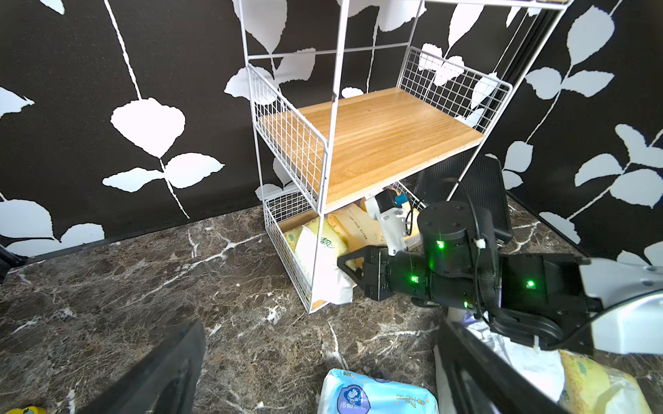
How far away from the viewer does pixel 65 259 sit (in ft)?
1.385

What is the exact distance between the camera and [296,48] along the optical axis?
403mm

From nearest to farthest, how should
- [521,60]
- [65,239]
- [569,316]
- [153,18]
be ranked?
[569,316] → [153,18] → [65,239] → [521,60]

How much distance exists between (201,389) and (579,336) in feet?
1.407

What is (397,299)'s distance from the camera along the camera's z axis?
17.07 inches

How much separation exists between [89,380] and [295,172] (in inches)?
15.29

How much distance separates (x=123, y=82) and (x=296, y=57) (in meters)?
0.264

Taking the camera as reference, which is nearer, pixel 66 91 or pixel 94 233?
pixel 66 91

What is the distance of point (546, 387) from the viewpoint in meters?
0.289

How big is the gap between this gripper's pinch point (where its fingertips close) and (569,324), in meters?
0.240

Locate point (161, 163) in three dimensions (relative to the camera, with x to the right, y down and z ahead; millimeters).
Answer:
(-304, -65, 432)

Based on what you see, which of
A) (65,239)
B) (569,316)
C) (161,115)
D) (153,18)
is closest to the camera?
(569,316)

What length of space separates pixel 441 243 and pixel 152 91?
1.468 ft

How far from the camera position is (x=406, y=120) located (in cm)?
37.1

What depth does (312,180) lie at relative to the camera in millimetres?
258

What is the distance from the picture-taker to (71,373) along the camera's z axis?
0.318 meters

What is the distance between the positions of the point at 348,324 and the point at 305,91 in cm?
41.4

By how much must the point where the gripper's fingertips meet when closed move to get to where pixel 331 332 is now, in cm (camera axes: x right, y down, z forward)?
(1.0, 15.3, 29.0)

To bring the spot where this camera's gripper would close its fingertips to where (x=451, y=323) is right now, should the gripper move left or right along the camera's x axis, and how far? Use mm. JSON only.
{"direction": "right", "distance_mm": 47}

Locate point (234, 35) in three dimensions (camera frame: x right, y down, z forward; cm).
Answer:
(-13.8, -23.7, 35.4)

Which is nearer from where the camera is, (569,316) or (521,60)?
(569,316)

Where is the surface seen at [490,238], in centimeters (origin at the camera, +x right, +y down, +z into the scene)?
(16.0, 3.5, 22.6)

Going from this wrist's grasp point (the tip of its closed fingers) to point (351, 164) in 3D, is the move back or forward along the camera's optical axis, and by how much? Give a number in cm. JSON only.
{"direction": "forward", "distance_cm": 18.7}

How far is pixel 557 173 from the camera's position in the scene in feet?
2.093

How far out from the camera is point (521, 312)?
22.0 cm

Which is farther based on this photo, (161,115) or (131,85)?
(161,115)

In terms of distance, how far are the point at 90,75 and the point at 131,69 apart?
0.049 metres
